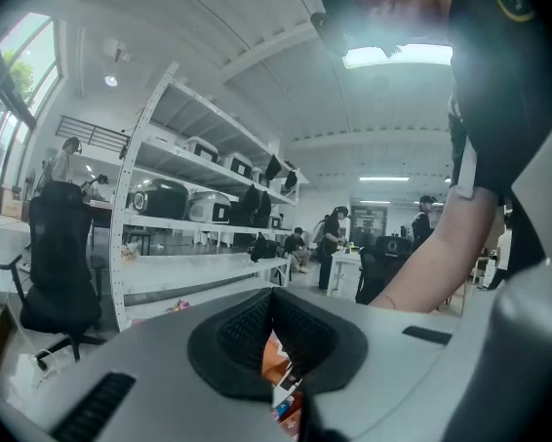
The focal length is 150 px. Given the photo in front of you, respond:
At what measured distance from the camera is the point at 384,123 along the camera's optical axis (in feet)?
6.074

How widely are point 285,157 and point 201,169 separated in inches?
114.15

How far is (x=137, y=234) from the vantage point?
1.620 meters

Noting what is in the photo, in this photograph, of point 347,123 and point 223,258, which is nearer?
point 223,258

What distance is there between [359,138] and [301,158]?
1521 mm

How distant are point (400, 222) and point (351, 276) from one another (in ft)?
12.843

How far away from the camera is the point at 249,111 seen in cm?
183.1

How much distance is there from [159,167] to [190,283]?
0.951m

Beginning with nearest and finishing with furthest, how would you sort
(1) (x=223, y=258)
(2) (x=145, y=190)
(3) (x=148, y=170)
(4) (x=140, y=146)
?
1. (4) (x=140, y=146)
2. (2) (x=145, y=190)
3. (3) (x=148, y=170)
4. (1) (x=223, y=258)

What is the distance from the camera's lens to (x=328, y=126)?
7.447 feet

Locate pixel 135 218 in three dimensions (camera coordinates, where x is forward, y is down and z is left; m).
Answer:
(0.549, -0.012, 0.692)

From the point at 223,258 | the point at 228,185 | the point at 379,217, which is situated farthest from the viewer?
the point at 379,217

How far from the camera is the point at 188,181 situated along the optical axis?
1.319 meters

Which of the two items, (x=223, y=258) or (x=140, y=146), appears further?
(x=223, y=258)

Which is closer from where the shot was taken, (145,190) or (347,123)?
(145,190)

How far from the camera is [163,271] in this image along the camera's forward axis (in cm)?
82.2

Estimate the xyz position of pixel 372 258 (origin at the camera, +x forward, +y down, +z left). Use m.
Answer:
(1.112, 0.313, -0.810)

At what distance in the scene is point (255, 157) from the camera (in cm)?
163.9

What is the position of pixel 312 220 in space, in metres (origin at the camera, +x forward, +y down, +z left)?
(5.443, -0.035, -1.371)

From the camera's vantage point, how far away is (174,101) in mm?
720

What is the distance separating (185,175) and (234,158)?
1.569 ft

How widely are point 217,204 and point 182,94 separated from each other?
0.823 metres

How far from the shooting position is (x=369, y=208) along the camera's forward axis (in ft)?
18.764
